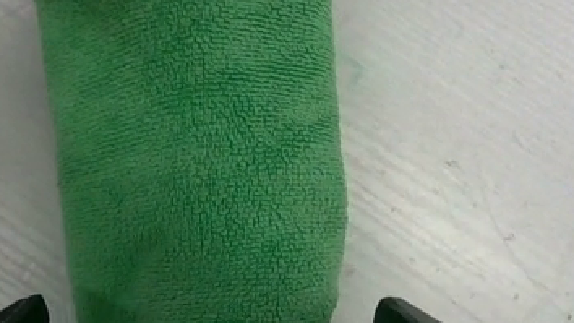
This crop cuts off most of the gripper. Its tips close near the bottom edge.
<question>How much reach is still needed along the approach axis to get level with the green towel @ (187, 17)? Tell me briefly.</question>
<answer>The green towel @ (187, 17): 4.0 cm.</answer>
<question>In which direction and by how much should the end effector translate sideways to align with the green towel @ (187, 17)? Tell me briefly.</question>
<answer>Looks like 0.5 cm to the left.</answer>
